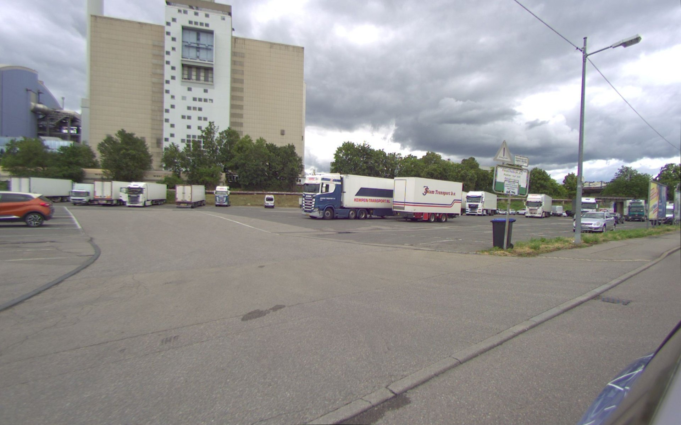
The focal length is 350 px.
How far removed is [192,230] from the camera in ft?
55.1

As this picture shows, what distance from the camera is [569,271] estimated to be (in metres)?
8.24

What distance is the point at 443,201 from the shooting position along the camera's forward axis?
34236mm

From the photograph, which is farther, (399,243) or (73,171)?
(73,171)

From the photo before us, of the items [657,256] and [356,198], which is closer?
[657,256]

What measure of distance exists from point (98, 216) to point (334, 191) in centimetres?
1714

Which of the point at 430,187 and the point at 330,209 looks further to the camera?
the point at 430,187

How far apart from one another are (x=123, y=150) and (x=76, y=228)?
6933 centimetres

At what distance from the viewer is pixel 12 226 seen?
1541 centimetres

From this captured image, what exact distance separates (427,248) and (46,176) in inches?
2801

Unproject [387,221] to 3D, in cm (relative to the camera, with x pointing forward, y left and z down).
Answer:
(2960, -431, 102)

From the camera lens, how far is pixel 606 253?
1166cm

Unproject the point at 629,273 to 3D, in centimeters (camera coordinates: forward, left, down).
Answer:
(852, -711, 151)

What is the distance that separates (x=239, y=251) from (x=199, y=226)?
10.5 meters

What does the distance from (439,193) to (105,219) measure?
2691cm

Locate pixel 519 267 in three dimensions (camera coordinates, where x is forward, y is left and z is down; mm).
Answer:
(8634, -4511, 1396)

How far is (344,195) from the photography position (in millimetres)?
31463

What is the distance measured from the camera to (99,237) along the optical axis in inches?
517

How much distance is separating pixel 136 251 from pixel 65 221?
12.5 m

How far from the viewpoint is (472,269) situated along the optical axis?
8269mm

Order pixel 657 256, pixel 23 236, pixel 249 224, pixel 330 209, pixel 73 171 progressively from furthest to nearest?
pixel 73 171, pixel 330 209, pixel 249 224, pixel 23 236, pixel 657 256

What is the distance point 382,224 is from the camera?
26521mm

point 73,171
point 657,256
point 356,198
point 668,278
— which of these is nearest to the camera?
point 668,278
